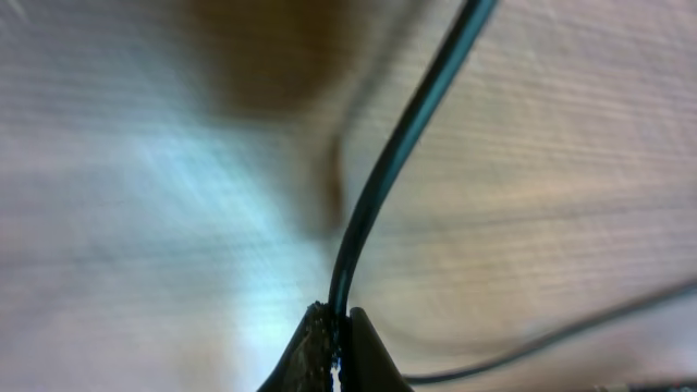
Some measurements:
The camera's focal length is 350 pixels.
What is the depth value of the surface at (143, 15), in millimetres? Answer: About 62 mm from the camera.
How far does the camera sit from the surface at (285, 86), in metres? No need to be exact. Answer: It's about 0.08 m away.
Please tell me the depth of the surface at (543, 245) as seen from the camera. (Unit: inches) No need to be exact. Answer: Looks like 5 in.
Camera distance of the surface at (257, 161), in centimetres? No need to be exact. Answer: I'd estimate 9 cm.
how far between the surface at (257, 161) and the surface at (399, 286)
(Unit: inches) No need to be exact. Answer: 3 in
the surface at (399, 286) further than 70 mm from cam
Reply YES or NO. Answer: YES.
